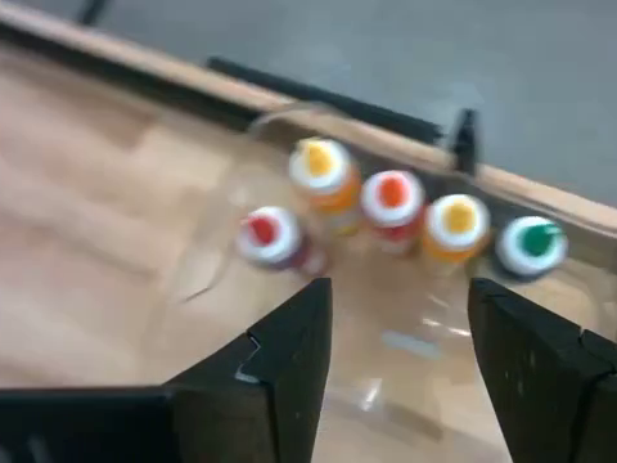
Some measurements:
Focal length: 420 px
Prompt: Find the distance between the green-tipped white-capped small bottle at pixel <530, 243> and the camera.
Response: It's about 8 inches away.

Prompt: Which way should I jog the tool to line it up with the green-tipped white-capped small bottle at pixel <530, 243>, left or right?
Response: right

